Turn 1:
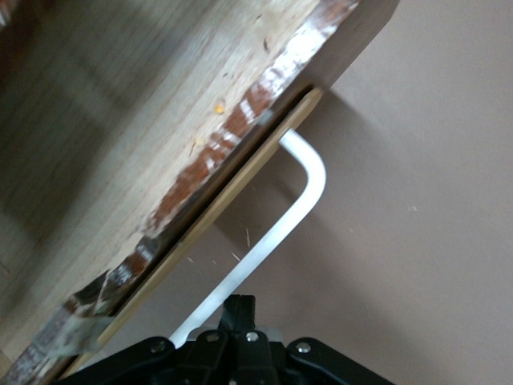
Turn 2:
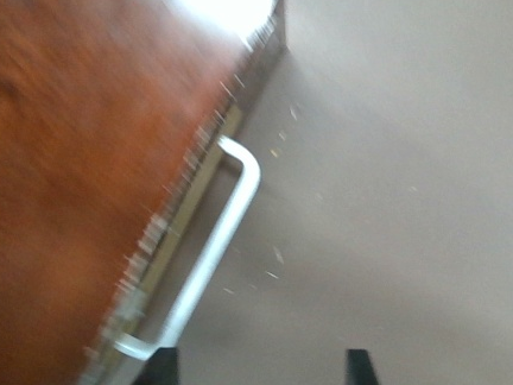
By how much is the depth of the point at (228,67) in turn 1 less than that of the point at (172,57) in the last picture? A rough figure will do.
0.05m
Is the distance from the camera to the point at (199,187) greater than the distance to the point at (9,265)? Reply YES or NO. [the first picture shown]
NO
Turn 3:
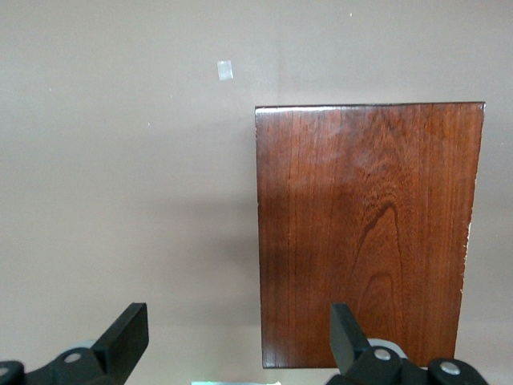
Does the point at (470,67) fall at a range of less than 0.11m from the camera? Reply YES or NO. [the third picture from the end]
NO
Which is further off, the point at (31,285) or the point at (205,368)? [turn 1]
the point at (31,285)
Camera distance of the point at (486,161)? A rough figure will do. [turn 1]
0.26m
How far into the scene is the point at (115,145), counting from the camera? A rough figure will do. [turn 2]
0.25m
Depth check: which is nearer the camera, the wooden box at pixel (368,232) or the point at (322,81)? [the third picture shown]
the wooden box at pixel (368,232)
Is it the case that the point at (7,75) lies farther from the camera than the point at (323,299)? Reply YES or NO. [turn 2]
NO
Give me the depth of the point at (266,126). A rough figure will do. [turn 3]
0.35m
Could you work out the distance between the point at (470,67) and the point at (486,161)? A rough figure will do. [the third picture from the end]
0.08m
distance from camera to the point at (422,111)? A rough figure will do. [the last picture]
0.34m
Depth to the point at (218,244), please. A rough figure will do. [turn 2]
0.31m
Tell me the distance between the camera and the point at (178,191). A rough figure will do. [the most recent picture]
0.58m
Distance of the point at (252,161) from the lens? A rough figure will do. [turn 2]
0.30m
